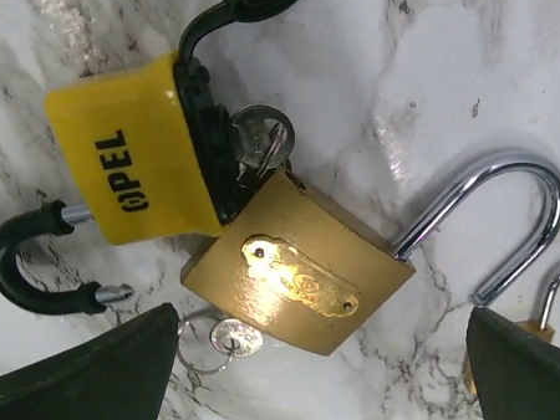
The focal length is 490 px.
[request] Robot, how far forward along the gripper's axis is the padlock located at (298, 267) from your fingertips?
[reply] About 2.0 cm along the axis.
